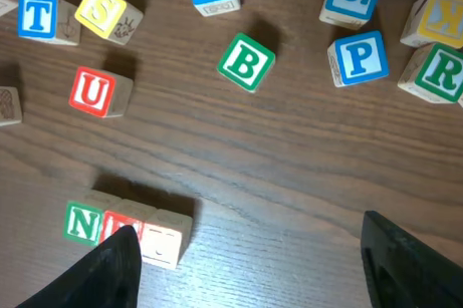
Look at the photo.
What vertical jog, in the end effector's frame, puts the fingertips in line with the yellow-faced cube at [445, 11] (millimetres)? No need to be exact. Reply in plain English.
Moving 52mm up aligns it.
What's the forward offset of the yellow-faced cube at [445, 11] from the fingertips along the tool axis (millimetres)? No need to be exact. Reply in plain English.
143mm from the fingertips.
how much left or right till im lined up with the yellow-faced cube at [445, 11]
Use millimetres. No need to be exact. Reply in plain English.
That's 128mm right.
